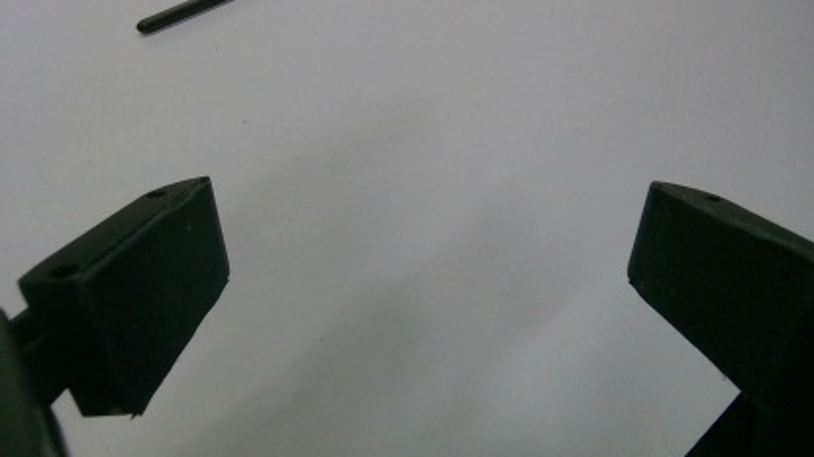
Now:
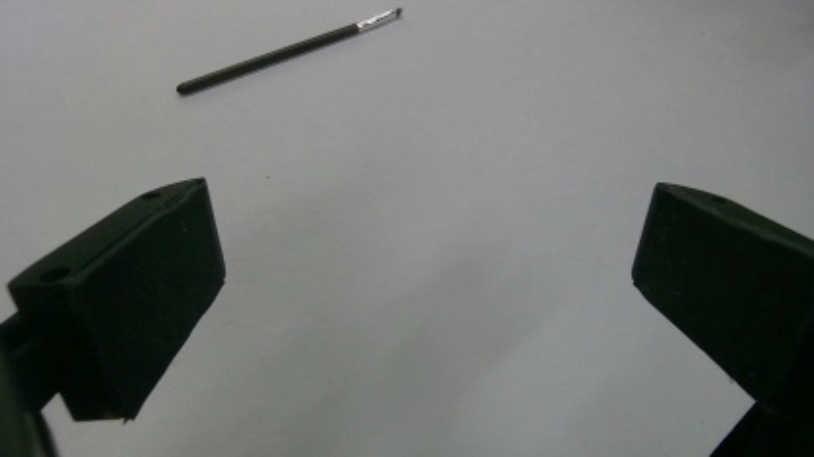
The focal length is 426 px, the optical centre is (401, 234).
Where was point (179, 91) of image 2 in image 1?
[140, 29]
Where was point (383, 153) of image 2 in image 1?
[371, 89]
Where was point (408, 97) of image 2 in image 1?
[397, 23]
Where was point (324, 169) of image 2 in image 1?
[307, 109]
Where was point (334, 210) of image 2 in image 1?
[320, 154]
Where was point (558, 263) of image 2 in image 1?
[566, 201]
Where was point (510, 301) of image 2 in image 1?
[516, 243]
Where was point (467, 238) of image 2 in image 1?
[467, 177]
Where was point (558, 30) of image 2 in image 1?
out of view
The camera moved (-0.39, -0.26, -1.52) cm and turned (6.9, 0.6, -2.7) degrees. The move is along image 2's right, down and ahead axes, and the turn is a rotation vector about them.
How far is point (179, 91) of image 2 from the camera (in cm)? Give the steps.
In image 1: (140, 29)
Lens distortion: small
With the camera's turn undone = (140, 29) rotated by (-6.9, -0.6, 2.7) degrees = (155, 77)
Parallax in x = 155 - 179 = -24 px
Pixels from centre = 155 - 401 = -246 px
Depth = (focal length · move right - pixels from centre · move ahead) / parallax = (426 · (-0.39) - (-246) · (-1.52)) / (-24) = (-166.14 - 373.92) / (-24) = -540.06 / (-24) = 22.5 cm
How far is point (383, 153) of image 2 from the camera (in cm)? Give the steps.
In image 1: (371, 89)
Lens distortion: small
With the camera's turn undone = (371, 89) rotated by (-6.9, -0.6, 2.7) degrees = (373, 143)
Parallax in x = 373 - 383 = -10 px
Pixels from centre = 373 - 401 = -28 px
Depth = (focal length · move right - pixels from centre · move ahead) / parallax = (426 · (-0.39) - (-28) · (-1.52)) / (-10) = (-166.14 - 42.56) / (-10) = -208.7 / (-10) = 20.9 cm
